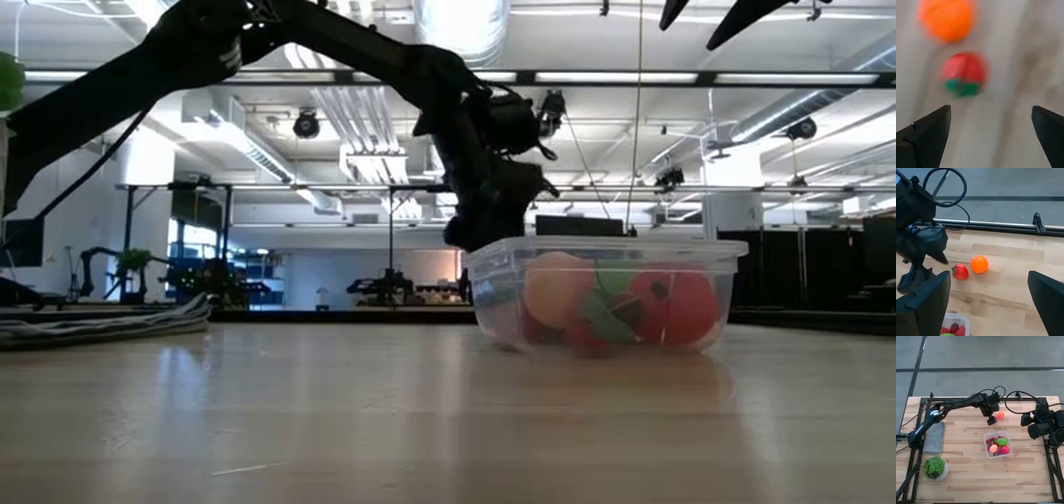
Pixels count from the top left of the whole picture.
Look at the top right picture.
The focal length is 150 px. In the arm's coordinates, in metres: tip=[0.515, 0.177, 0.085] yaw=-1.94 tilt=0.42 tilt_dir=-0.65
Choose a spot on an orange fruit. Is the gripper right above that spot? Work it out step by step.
Orange fruit: pixel (947, 19)
Spot straight below the gripper: (980, 105)
Offset right in the image ≈ -0.035 m
Offset up in the image ≈ 0.077 m
Image right, in the arm's axes = (cos(yaw), sin(yaw)) = (cos(-1.94), sin(-1.94)) = (-0.361, -0.933)
Image up, in the arm's axes = (-sin(yaw), cos(yaw)) = (0.933, -0.361)
Move = offset right * image right + offset up * image up = -0.035 * (-0.361, -0.933) + 0.077 * (0.933, -0.361) = (0.084, 0.005) m
Goal = tip + move = (0.515, 0.177) + (0.084, 0.005) = (0.599, 0.182) m
Distance to move = sqrt(0.084^2 + 0.005^2) = 0.084 m
Lined up (within 0.02 m)? 0.084 >= 0.02, so no
